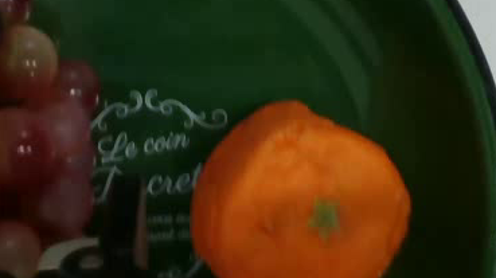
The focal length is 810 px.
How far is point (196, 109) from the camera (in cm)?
25.7
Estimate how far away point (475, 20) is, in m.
0.260
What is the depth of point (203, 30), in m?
0.256
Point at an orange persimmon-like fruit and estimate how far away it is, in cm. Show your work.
Pixel: (301, 202)
Edge pixels: (205, 164), (389, 264)
Size in the image = √((389 − 205)² + (264 − 164)²) = 209 px
Actual size ≈ 5.9 cm
Depth = focal length × actual size ÷ size in the image = 810 × 5.9 ÷ 209 = 22.9 cm
